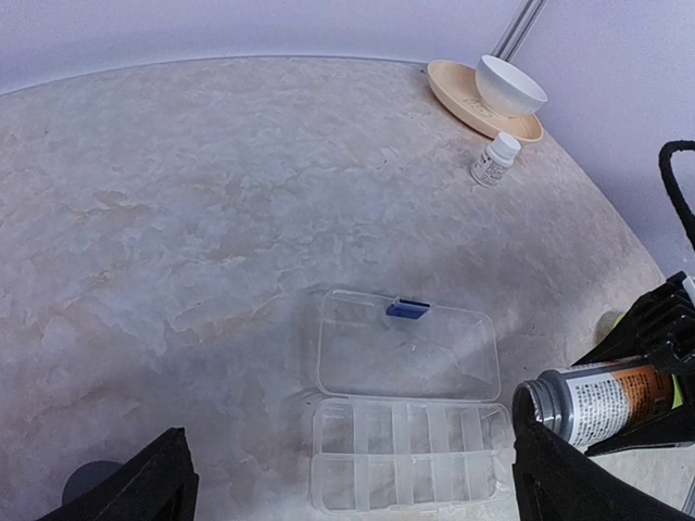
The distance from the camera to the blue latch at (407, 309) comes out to 26 centimeters.
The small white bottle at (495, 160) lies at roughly 38 centimeters from the camera.
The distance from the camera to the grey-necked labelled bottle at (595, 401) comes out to 17 centimeters.
